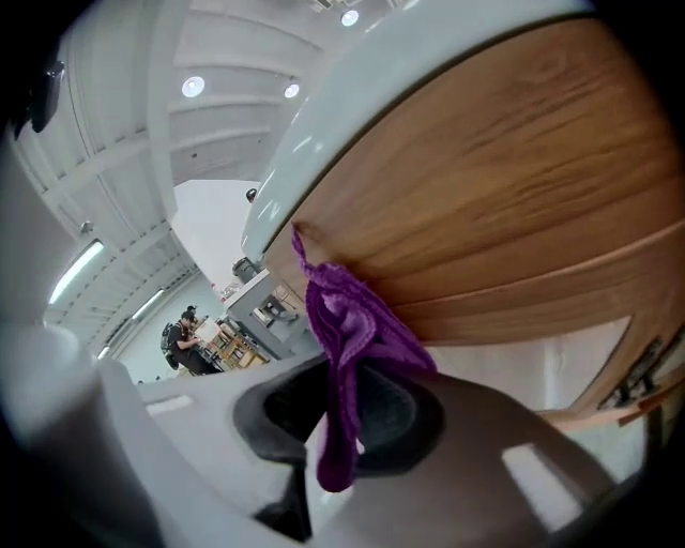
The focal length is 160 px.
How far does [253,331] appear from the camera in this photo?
71.2 centimetres

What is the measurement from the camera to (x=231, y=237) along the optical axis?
2824mm

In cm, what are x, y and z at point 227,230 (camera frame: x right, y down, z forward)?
(-233.9, -85.6, 279.2)

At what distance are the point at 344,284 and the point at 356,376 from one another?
0.194 ft

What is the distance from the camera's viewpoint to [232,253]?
8.994 feet

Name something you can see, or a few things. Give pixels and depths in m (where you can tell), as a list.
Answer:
- wood panel (504, 183)
- cloth (348, 332): 0.104 m

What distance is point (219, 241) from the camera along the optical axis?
259.9 cm

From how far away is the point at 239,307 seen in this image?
0.690m

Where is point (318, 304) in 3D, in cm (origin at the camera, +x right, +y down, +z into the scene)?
(-1.8, 2.2, 10.9)

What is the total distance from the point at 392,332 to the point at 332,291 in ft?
0.159

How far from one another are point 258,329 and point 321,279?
0.794m

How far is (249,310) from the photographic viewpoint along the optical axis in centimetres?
72.1

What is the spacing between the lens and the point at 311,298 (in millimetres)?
111

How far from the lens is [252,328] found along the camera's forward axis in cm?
71.3
